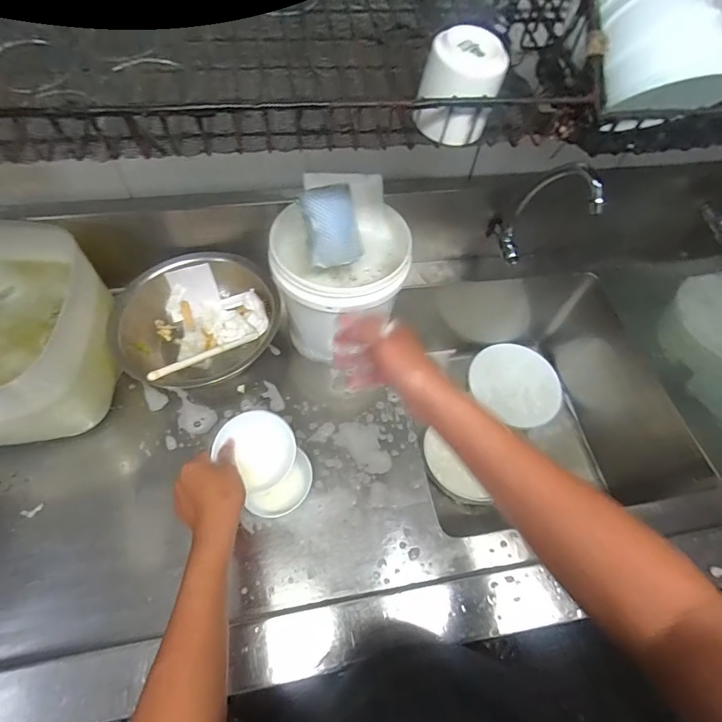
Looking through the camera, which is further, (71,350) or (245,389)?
(245,389)

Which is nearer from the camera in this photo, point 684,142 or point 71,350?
point 684,142

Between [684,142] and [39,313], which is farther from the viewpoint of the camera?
[39,313]

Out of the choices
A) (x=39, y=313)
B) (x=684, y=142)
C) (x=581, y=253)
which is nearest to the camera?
(x=684, y=142)

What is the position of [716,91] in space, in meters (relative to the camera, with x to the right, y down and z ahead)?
(0.304, -0.231, 0.357)

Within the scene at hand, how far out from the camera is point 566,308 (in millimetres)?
1010

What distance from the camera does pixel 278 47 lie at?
1.406 feet

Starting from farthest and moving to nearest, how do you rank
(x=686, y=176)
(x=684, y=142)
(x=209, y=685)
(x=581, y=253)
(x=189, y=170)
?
(x=581, y=253)
(x=686, y=176)
(x=189, y=170)
(x=684, y=142)
(x=209, y=685)

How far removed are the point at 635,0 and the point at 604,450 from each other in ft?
3.258

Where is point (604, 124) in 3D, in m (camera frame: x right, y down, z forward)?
(0.221, -0.215, 0.379)

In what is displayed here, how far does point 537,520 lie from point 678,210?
89.1 cm

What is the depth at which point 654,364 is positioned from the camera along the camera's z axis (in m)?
0.862

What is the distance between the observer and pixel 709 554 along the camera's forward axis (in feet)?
1.989

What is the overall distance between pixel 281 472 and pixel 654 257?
3.229 feet

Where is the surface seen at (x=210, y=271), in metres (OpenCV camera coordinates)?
(-0.281, -0.168, 0.782)

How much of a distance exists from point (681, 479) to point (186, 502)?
0.998 m

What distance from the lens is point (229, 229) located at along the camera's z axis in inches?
32.49

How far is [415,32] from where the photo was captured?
459mm

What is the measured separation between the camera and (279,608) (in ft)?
1.874

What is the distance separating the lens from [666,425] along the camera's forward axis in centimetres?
87.6

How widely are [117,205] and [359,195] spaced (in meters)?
0.443

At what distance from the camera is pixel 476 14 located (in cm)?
48.0

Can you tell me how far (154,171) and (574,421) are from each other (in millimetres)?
1061
